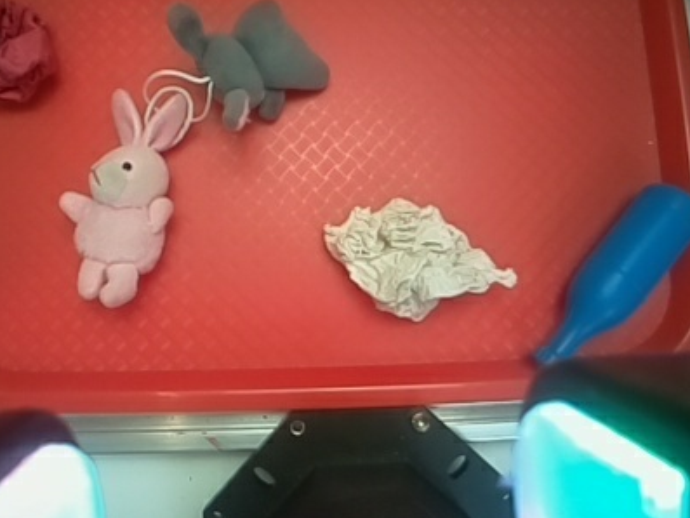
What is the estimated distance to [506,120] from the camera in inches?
12.04

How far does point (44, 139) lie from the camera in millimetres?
290

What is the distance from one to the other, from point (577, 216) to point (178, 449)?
0.800 ft

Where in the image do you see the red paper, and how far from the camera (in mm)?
[2, 49], 268 mm

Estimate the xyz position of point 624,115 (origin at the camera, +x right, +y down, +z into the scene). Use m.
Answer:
(0.152, -0.078, 0.311)

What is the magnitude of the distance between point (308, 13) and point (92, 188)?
0.146m

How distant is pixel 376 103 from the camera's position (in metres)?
0.302

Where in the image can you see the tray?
(306,378)

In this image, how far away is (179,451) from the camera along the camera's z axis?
29.9cm

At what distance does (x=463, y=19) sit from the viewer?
0.308 meters

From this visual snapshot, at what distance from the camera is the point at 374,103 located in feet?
0.990

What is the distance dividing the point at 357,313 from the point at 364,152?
84 millimetres

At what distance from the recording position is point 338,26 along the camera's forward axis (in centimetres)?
30.3

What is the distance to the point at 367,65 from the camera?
30.3 cm

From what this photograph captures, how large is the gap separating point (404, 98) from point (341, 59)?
1.54 inches

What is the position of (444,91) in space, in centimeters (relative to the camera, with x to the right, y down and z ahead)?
(5.3, -8.9, 30.5)
